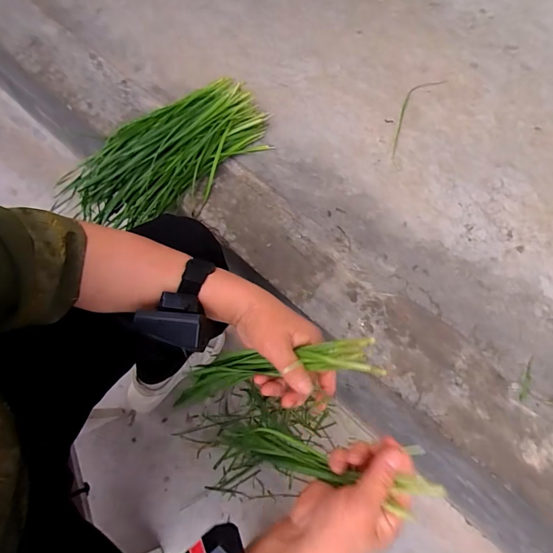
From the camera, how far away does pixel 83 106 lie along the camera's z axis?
2.270 ft

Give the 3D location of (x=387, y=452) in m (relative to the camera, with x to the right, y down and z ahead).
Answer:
(0.085, 0.136, 0.304)

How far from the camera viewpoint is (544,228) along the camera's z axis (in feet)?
1.894

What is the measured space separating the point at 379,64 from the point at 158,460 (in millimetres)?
870

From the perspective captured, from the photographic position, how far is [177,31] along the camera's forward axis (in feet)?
2.586

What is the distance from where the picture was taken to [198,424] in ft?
2.597

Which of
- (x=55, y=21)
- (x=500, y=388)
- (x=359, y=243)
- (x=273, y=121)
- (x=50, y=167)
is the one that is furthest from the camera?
(x=50, y=167)

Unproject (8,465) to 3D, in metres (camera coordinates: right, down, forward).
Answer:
(-0.210, 0.148, 0.307)

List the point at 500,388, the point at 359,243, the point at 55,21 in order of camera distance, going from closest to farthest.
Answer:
the point at 500,388
the point at 359,243
the point at 55,21

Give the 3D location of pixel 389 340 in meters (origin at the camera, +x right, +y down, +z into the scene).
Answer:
(0.146, 0.083, 0.508)

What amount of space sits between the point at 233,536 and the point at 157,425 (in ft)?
1.837

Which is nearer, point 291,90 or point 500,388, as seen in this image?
point 500,388

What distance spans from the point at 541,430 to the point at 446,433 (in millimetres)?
113

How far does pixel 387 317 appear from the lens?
52.2cm

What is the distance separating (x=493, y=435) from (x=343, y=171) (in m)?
0.418

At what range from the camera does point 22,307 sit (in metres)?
0.340

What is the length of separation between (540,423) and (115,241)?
525 mm

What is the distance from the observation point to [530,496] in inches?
17.24

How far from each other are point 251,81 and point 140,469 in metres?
0.766

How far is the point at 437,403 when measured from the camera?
475 millimetres

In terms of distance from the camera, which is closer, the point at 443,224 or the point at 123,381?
the point at 443,224

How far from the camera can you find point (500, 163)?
0.626 meters

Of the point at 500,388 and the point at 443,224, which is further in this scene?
the point at 443,224
